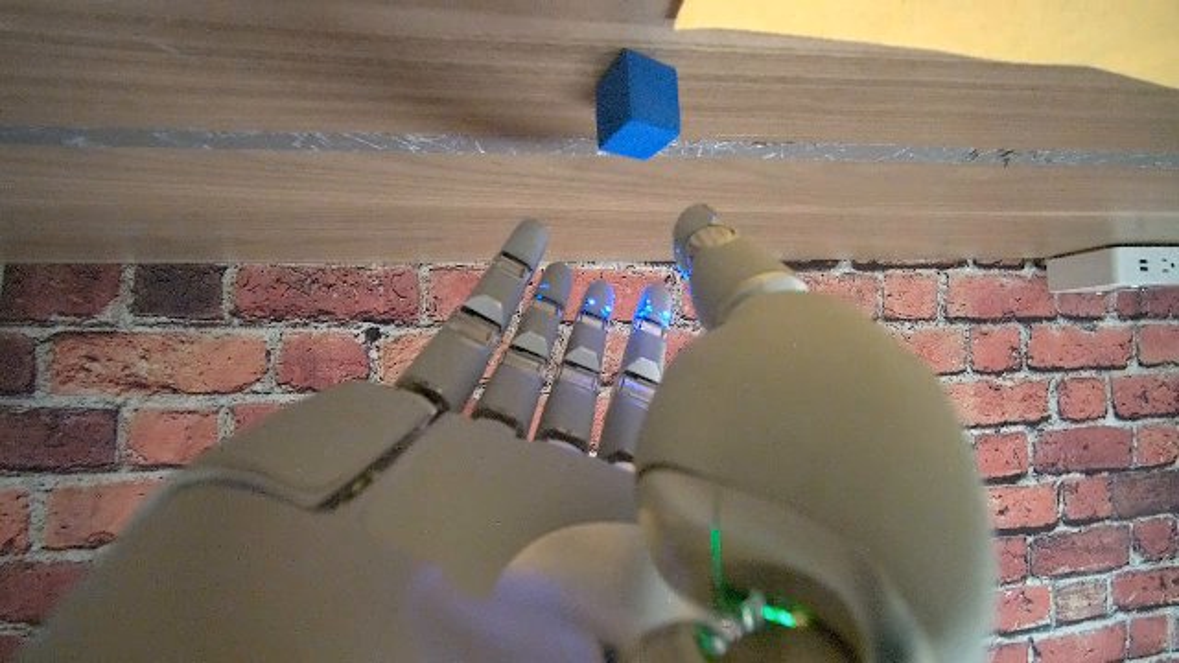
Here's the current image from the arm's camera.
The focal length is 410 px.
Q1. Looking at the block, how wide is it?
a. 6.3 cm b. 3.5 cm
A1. b

